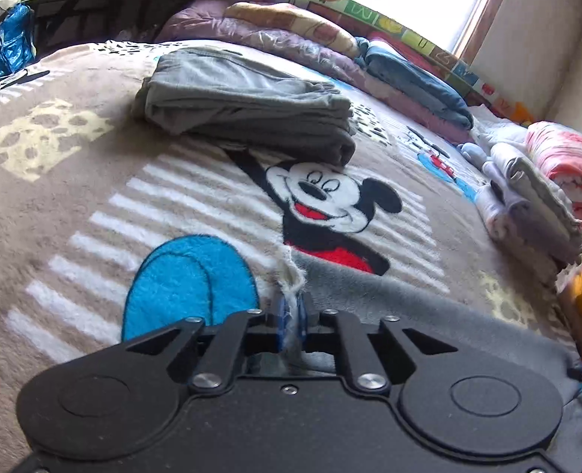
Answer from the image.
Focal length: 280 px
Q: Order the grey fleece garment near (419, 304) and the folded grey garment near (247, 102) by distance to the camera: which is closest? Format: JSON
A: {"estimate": "grey fleece garment"}
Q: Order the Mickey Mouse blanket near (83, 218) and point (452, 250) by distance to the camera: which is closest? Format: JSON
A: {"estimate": "Mickey Mouse blanket near (83, 218)"}
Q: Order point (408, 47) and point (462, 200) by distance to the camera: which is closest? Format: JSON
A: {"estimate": "point (462, 200)"}
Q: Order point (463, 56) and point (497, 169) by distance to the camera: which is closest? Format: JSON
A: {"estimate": "point (497, 169)"}
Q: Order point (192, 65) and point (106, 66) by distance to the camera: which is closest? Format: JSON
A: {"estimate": "point (192, 65)"}
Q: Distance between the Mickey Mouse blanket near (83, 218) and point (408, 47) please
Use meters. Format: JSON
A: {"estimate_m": 1.553}
